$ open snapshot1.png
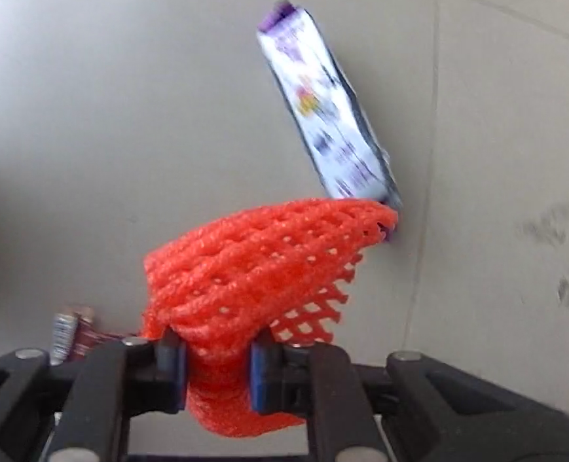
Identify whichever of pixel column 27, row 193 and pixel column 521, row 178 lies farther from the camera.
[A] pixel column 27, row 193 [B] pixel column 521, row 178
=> B
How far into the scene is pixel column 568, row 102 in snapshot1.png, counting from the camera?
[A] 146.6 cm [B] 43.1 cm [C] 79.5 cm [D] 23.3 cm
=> B
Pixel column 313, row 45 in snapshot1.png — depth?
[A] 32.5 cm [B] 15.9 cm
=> A
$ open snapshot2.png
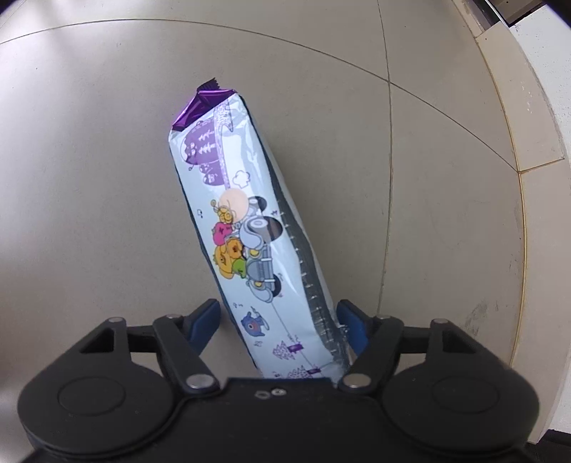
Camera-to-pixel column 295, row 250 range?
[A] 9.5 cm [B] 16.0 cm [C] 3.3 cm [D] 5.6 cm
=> A
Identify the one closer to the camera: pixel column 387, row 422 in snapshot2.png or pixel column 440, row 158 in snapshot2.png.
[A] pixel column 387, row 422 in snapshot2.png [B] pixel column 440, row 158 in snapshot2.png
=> A
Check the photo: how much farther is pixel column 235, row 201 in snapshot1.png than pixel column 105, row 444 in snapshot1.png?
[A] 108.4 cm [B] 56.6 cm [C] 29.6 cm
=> C
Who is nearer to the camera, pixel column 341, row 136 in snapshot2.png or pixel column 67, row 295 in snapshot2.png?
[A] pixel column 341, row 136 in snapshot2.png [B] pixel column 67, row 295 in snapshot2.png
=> B
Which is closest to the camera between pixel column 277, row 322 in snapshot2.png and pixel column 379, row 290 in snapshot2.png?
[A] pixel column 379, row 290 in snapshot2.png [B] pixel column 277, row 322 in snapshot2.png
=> B
